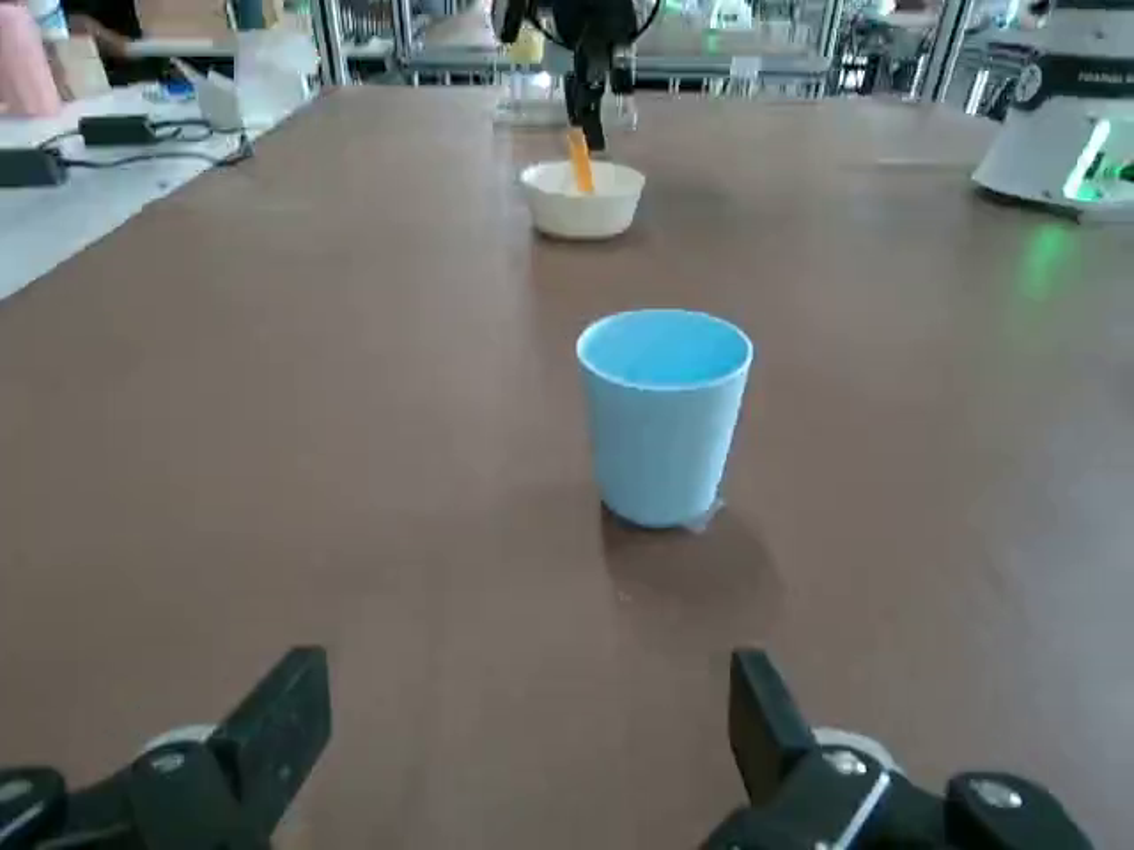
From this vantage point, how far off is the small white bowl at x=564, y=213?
The distance between the lens and the small white bowl at x=564, y=213 is 62.8 cm.

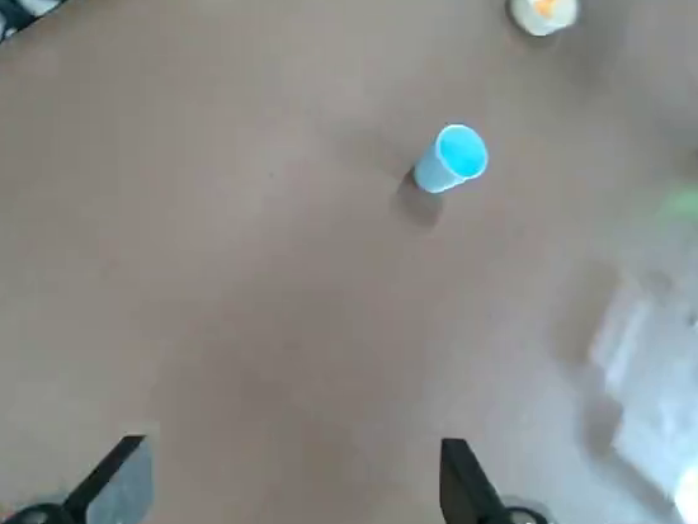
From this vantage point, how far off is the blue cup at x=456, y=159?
The distance between the lens and the blue cup at x=456, y=159 is 70.1 cm.

